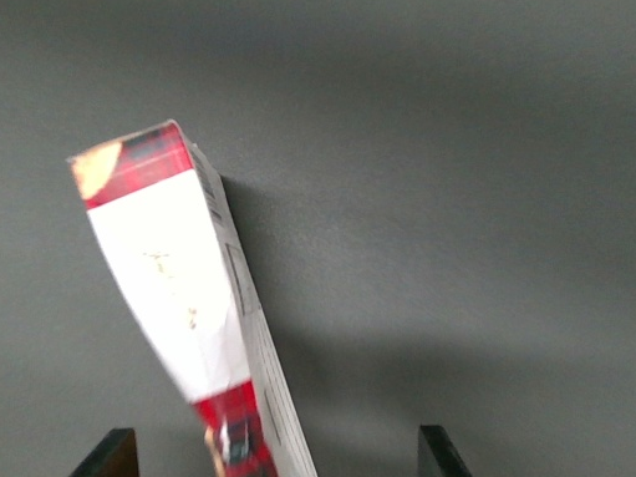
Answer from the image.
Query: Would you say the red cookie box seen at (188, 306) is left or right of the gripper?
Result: Left
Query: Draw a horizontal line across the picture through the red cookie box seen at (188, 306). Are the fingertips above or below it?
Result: Below
